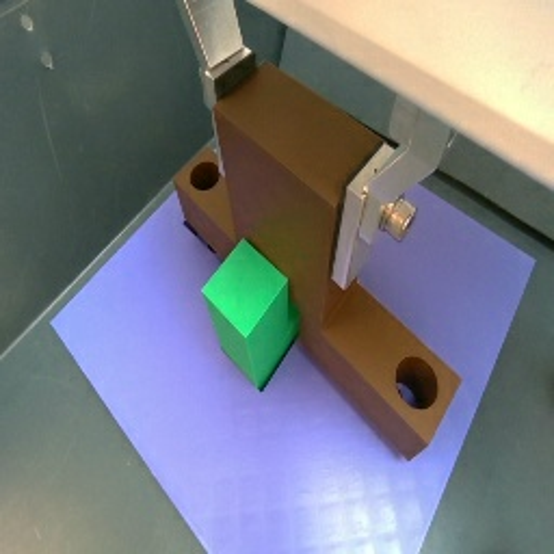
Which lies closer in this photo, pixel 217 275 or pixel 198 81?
pixel 217 275

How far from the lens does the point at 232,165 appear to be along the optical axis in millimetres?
145

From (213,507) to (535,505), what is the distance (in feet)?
0.667

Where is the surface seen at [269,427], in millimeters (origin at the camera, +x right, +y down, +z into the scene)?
(-1, 63, 188)

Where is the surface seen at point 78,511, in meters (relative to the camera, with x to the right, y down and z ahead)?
(-0.128, 0.118, 0.223)

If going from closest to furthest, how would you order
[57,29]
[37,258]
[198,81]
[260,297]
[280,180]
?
[280,180]
[260,297]
[57,29]
[37,258]
[198,81]

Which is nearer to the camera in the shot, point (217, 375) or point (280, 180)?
point (280, 180)

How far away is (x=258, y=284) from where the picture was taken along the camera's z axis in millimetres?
162

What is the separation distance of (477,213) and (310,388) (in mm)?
221

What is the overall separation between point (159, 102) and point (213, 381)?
213 millimetres

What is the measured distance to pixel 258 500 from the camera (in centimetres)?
17.4

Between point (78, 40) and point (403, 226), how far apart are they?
0.872 feet

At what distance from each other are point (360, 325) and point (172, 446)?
114 mm

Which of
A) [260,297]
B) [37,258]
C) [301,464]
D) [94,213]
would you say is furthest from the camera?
[94,213]

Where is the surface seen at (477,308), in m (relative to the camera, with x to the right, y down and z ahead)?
(0.129, 0.015, 0.210)

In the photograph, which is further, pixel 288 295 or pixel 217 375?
pixel 217 375

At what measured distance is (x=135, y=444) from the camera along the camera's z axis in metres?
0.187

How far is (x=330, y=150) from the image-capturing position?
0.119 meters

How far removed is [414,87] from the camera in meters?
0.069

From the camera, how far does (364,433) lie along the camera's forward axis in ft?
0.604

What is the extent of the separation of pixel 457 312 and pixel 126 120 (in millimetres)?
284

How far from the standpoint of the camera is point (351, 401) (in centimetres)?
19.1

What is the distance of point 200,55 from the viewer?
0.433ft
